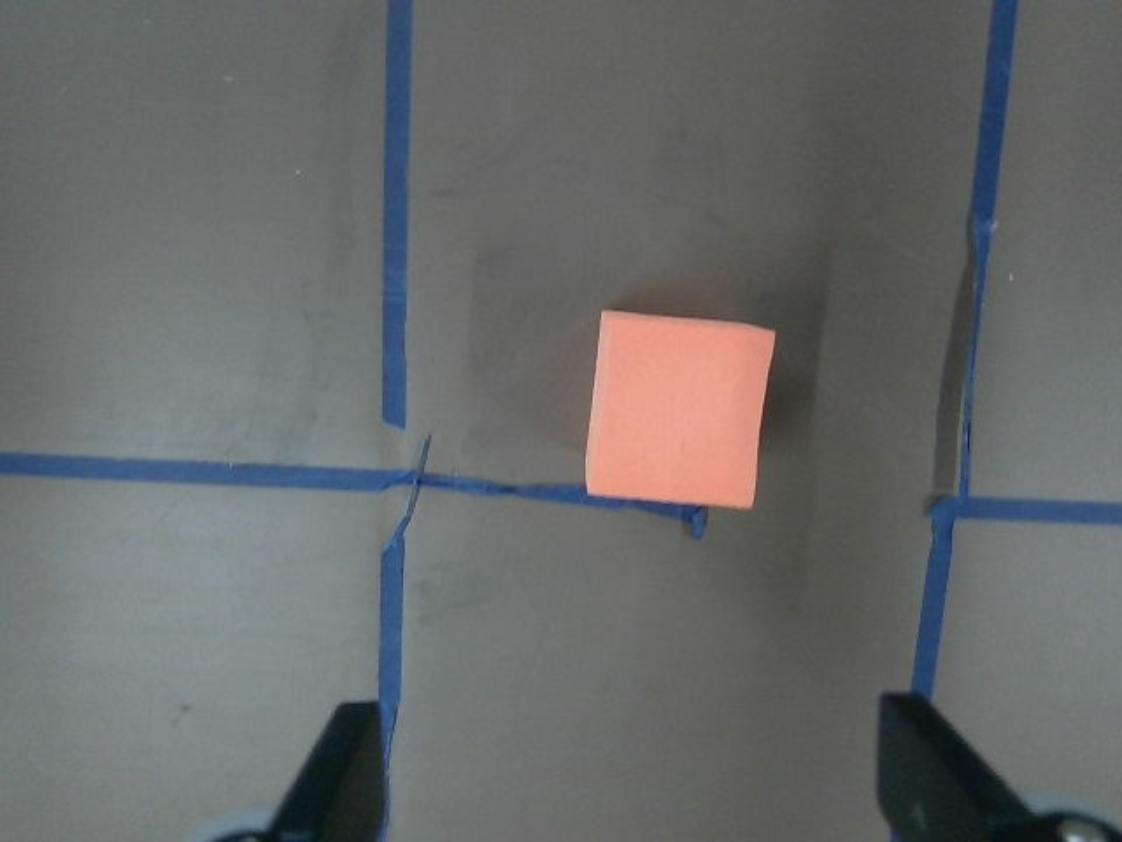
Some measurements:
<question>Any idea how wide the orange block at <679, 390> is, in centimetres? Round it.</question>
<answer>6 cm.</answer>
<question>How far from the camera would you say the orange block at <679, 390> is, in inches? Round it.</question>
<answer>11 in.</answer>
